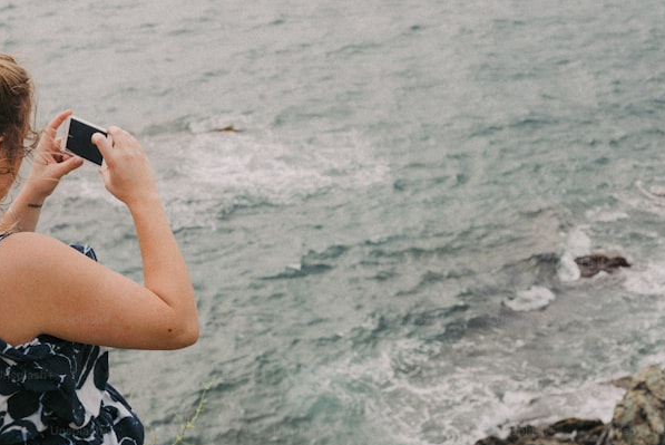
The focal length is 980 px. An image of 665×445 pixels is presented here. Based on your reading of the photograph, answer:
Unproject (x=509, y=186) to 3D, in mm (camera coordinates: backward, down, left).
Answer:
(-21563, -787, -3914)

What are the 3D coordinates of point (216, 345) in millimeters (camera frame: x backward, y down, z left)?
(-16941, 2112, 1993)

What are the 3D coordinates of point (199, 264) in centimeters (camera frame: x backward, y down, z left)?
(-1896, 82, 255)

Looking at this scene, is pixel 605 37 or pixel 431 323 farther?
pixel 605 37

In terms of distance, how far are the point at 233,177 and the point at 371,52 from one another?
919 cm

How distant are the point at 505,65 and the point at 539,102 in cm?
274

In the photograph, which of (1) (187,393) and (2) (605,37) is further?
(2) (605,37)

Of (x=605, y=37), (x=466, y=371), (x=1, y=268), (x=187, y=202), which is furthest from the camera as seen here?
(x=605, y=37)

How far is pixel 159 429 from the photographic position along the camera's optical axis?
15.0m

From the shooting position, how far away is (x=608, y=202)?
67.6 feet

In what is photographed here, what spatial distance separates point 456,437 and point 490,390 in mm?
1299

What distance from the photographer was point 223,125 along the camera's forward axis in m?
24.0

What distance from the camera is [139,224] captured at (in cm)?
290

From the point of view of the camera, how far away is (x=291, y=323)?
1749 cm

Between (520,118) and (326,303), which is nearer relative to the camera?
(326,303)

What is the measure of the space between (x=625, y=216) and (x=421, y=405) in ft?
24.1

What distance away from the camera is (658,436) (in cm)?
865

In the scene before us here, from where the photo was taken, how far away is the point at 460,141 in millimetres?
23903

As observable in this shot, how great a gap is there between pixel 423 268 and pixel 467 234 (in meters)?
1.51

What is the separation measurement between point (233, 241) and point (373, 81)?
30.0 ft

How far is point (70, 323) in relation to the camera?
2.60m

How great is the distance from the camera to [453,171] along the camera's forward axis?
73.6 ft

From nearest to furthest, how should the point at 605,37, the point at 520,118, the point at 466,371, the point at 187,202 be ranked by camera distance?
the point at 466,371, the point at 187,202, the point at 520,118, the point at 605,37
